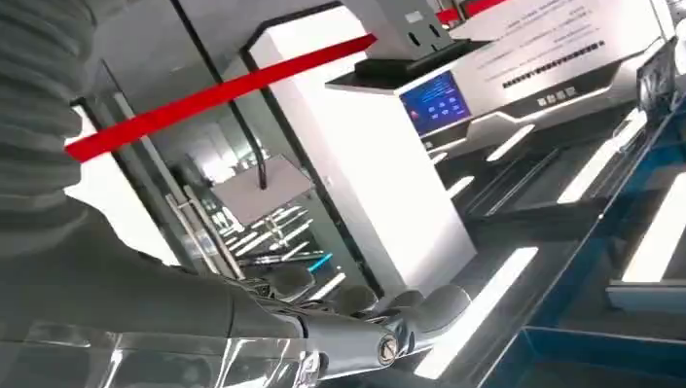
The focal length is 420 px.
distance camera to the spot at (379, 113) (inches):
144
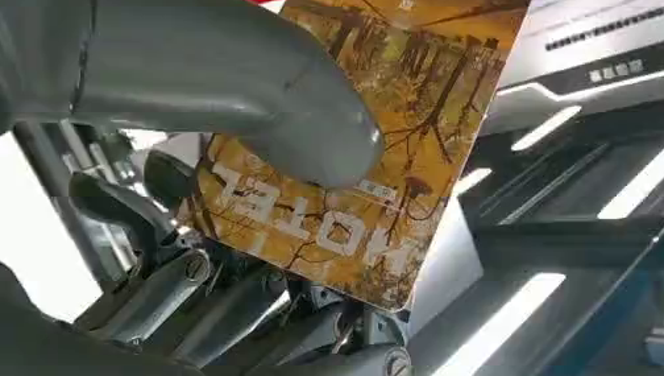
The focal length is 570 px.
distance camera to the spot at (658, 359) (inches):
92
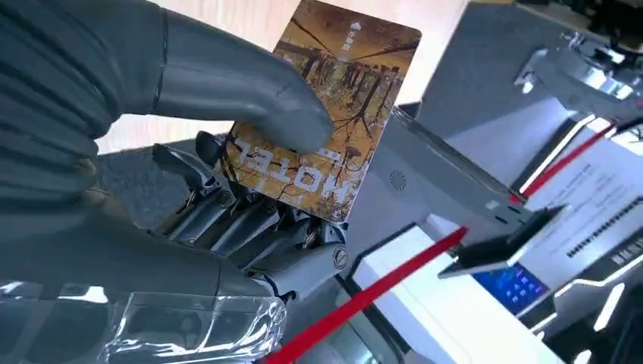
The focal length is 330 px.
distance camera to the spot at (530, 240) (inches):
41
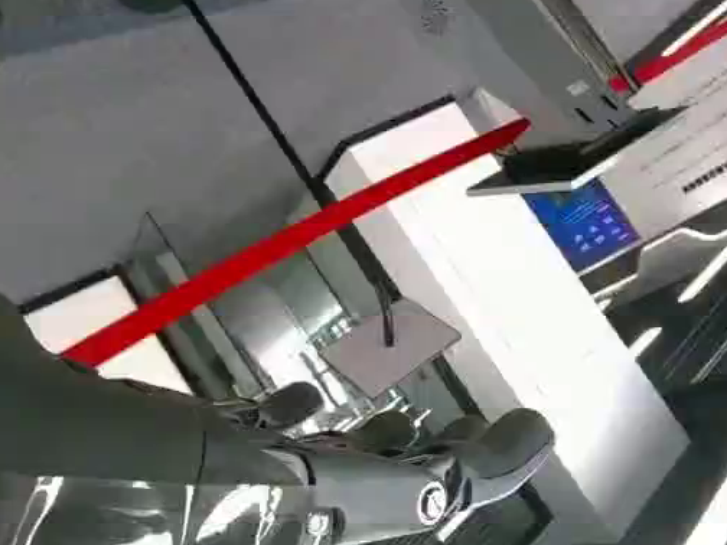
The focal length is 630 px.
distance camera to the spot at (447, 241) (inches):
140
